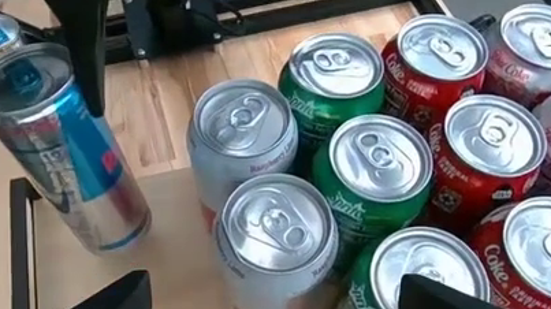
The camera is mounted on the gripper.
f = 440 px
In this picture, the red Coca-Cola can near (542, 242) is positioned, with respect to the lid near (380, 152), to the right.
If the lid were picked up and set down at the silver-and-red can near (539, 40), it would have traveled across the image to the right.
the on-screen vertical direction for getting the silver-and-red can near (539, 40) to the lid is down
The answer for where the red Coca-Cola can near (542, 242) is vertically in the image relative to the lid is down.
